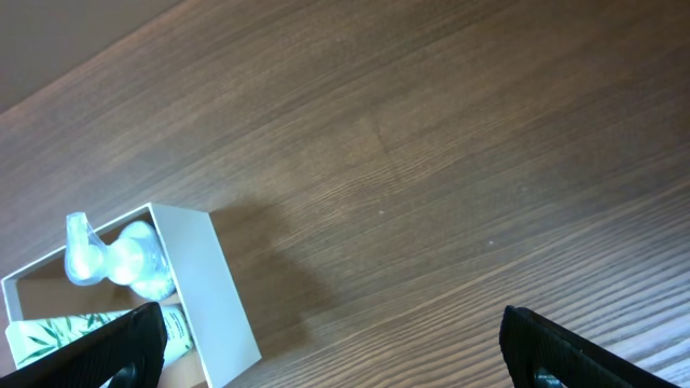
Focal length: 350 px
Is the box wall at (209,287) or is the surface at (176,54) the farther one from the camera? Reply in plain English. Of the two, the box wall at (209,287) and the surface at (176,54), the farther is the surface at (176,54).
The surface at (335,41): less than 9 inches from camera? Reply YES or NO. NO.
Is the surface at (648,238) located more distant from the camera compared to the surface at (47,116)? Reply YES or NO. NO.
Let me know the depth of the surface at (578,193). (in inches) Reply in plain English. From the lens, the surface at (578,193) is about 14.2 inches away.
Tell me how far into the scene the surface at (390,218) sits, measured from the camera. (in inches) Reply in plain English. Seen from the camera, the surface at (390,218) lies at a depth of 15.5 inches.
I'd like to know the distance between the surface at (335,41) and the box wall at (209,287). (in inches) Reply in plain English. distance from the surface at (335,41) to the box wall at (209,287) is roughly 12.8 inches
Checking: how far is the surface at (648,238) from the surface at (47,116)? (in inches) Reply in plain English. The estimated distance from the surface at (47,116) to the surface at (648,238) is 30.2 inches.
